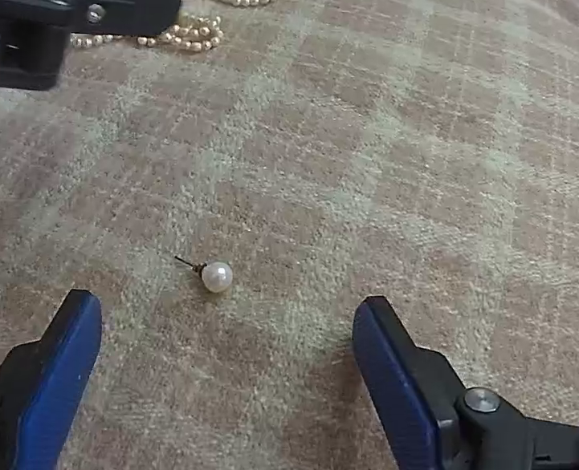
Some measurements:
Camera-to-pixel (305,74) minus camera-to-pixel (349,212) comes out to 2.9 cm.
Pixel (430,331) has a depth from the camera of 13.6 cm.
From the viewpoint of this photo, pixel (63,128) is 16.5 cm away.
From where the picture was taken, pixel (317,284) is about 14.2 cm away.
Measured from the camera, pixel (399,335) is 10.3 cm away.
